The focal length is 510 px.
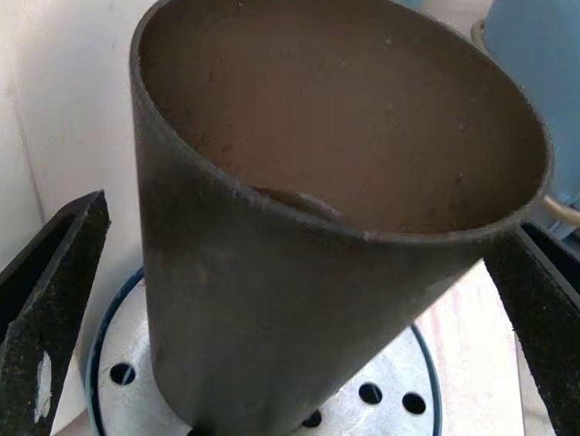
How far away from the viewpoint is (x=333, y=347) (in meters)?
0.095

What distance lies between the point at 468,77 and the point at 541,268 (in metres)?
0.043

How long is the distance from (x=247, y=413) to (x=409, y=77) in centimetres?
9.0

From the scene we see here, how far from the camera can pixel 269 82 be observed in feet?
0.416

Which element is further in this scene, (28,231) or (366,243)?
(28,231)

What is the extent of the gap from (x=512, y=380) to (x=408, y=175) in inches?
6.35

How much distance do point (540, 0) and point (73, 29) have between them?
0.797 meters

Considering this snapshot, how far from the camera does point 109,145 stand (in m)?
0.121

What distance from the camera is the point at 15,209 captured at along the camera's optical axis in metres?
0.093

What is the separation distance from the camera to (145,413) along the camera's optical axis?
0.147 meters

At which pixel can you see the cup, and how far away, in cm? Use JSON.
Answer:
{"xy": [254, 317], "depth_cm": 8.7}

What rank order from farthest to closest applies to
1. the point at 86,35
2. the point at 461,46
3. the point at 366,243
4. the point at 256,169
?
the point at 256,169 → the point at 461,46 → the point at 86,35 → the point at 366,243

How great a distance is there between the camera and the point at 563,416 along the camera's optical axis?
3.49 inches

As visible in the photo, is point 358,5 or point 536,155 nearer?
point 536,155

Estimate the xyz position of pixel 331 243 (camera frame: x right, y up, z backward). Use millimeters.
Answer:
(5, -3, -67)

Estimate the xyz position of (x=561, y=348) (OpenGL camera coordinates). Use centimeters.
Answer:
(4.6, -2.2, -8.9)

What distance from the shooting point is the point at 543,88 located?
0.719 m

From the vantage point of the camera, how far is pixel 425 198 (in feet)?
0.409
